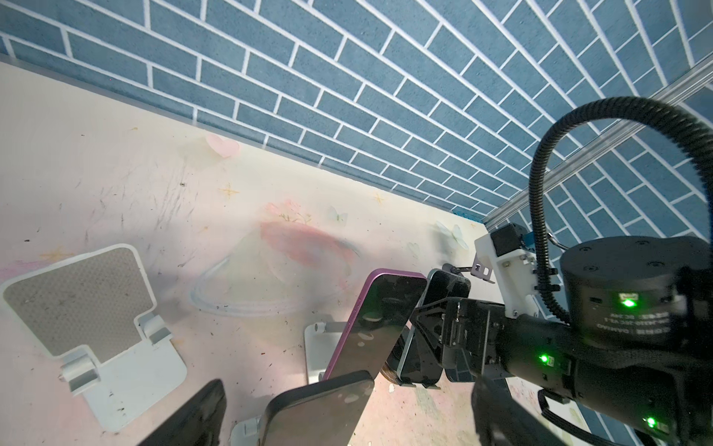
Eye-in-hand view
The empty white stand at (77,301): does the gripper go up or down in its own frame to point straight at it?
Down.
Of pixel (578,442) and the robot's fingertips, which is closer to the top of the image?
The robot's fingertips.
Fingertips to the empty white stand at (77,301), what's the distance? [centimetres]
Roughly 19.6 cm.
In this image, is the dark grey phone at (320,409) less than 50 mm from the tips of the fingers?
No.
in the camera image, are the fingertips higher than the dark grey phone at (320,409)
Yes.
